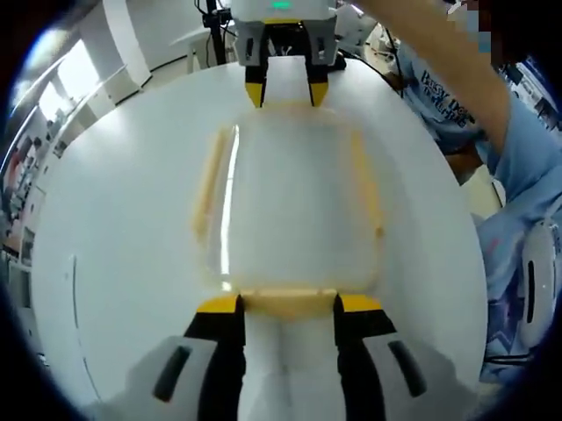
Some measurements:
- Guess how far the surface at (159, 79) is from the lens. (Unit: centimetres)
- About 241.8 cm
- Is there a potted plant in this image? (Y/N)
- N
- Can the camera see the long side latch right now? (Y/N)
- Y
